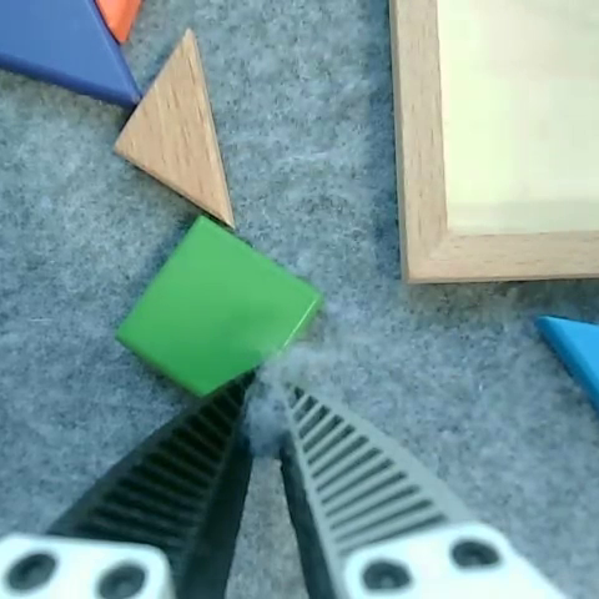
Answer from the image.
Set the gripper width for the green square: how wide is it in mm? 33 millimetres
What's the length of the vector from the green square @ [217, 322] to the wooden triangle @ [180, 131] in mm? 47 millimetres
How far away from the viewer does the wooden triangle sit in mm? 134 millimetres
